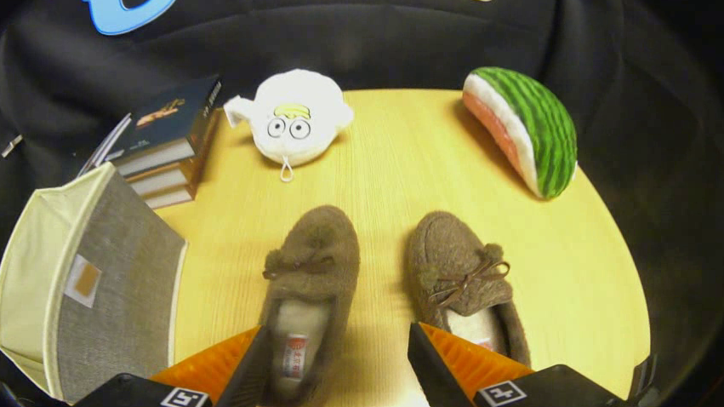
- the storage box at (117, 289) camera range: 16.5 centimeters.
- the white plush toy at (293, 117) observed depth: 36.6 centimeters.
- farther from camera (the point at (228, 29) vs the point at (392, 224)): The point at (228, 29).
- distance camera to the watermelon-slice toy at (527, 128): 30.3 centimeters.
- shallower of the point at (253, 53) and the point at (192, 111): The point at (192, 111).
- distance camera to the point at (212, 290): 27.6 centimeters.
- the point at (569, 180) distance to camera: 31.1 centimeters.
